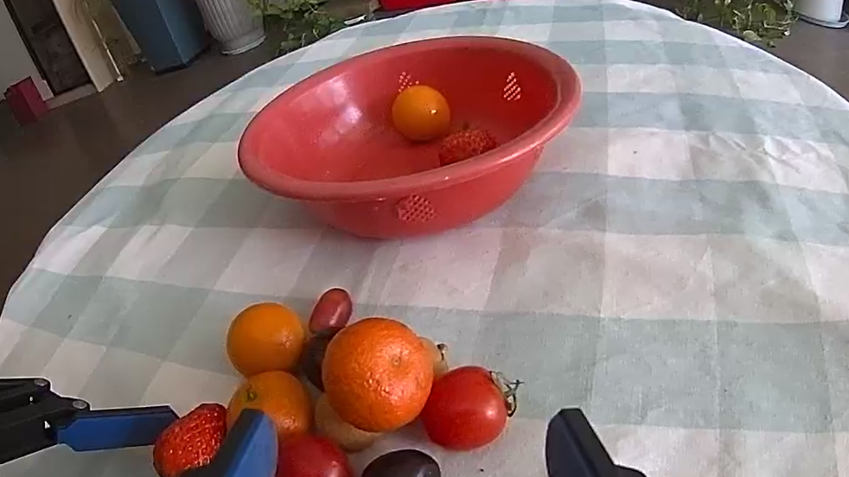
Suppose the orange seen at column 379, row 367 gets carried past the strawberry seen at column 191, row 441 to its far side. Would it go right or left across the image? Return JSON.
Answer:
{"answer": "left"}
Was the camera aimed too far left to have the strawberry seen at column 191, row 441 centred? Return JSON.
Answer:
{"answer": "no"}
